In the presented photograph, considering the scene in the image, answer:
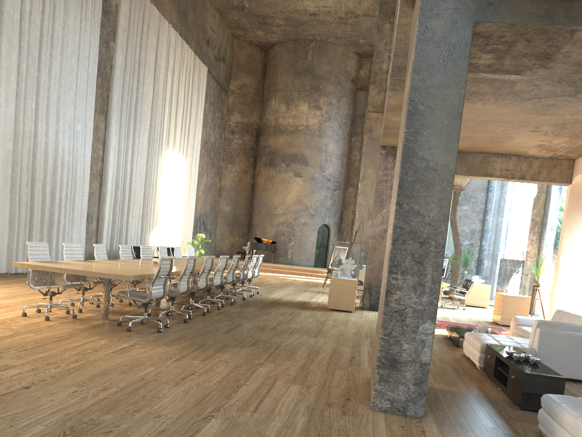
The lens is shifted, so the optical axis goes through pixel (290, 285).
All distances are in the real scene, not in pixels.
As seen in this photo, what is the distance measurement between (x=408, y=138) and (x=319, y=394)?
2.38 m

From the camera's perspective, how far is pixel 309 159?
25.3m

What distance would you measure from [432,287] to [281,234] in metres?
21.7

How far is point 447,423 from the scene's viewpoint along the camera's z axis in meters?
4.17

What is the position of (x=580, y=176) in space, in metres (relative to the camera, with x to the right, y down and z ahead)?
(6.25, -2.36, 10.80)

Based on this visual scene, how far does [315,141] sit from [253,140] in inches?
148

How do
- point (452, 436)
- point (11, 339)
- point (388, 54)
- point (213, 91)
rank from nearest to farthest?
point (452, 436)
point (11, 339)
point (388, 54)
point (213, 91)

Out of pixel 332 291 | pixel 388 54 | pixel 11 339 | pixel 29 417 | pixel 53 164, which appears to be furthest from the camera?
pixel 388 54

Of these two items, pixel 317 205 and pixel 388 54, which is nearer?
pixel 388 54

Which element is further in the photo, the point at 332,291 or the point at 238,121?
the point at 238,121

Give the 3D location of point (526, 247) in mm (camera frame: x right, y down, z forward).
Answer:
(14467, -2356, 30747)

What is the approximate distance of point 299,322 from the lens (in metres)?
8.83

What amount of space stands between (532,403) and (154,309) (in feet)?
17.7

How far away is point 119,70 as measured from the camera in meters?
14.7

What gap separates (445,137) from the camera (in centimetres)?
408

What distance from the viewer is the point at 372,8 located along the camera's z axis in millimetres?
20985

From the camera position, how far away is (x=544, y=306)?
80.0 ft

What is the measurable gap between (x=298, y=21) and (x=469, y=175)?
611 inches

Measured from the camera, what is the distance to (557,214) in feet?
79.7

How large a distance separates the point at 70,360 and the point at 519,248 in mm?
30343

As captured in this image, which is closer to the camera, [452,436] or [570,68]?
[452,436]

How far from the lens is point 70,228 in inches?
524

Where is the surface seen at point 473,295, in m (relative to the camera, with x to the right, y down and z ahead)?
(5.78, 0.28, 15.79)
